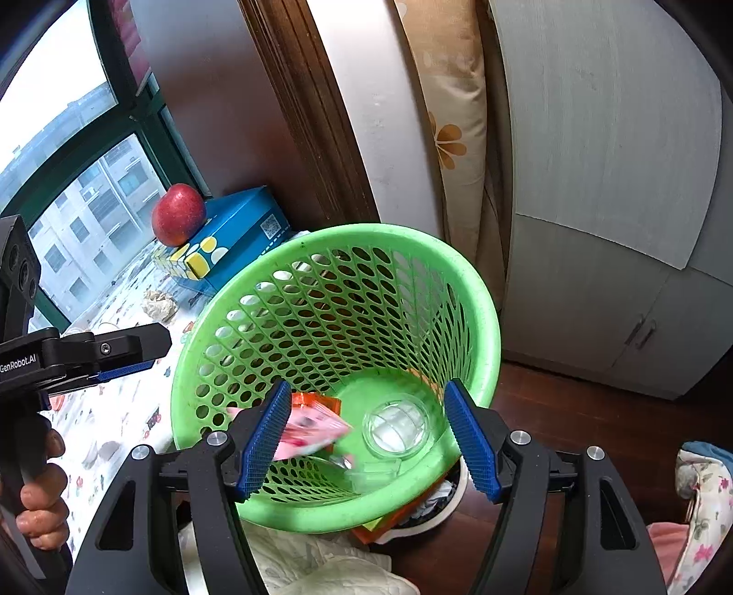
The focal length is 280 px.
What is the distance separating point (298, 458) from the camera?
295 mm

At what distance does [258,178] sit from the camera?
36.0 cm

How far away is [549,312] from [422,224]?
14.17 inches

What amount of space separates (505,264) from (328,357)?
66.4 cm

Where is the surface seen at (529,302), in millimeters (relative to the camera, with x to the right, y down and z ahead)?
(369, -22, 559)

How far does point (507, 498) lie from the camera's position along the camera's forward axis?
0.053 meters

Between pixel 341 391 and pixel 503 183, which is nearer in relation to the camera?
pixel 341 391

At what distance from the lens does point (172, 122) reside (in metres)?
0.599

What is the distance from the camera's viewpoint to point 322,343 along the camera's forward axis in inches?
14.99

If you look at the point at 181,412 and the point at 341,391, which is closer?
the point at 181,412

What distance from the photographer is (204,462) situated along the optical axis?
0.061m

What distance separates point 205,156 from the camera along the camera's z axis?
15.14 inches

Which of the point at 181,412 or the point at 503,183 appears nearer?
the point at 181,412

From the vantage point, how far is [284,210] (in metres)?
0.388

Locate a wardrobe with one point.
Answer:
(618, 182)

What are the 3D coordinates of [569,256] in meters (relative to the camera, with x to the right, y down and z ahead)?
(0.372, -0.102, 0.411)

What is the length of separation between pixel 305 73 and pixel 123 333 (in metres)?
0.316

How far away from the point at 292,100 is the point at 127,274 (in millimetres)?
780
